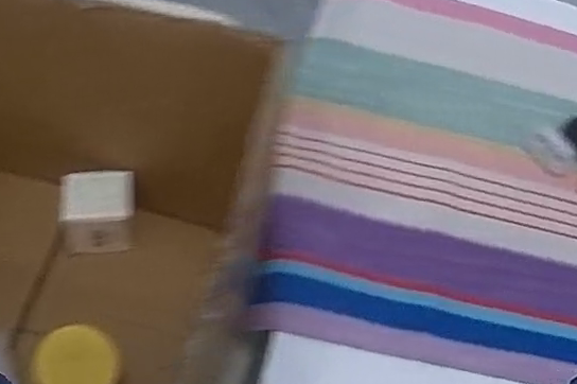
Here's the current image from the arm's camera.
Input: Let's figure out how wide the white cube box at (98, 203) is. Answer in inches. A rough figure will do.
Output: Somewhere near 2 inches.
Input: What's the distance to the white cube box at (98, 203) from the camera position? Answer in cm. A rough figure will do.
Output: Depth: 48 centimetres.
